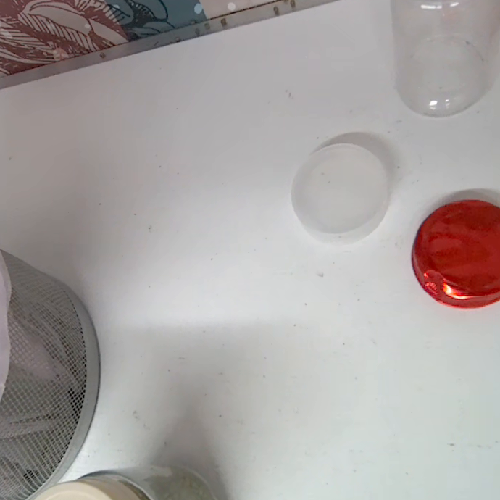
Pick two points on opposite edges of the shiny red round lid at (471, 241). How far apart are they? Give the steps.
Real span ~ 6.5 cm
Edges: (454, 307), (483, 200)
Span in pixels = sqrt((483 - 454)**2 + (307 - 200)**2) = 111 px
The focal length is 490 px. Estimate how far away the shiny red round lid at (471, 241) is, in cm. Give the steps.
Depth = focal length * real span / span in pixels = 490 * 6.5 / 111 = 28.7 cm
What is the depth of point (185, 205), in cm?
40.3
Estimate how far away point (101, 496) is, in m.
0.236
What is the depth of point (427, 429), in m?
0.296
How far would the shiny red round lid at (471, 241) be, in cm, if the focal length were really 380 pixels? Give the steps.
Depth = focal length * real span / span in pixels = 380 * 6.5 / 111 = 22.3 cm
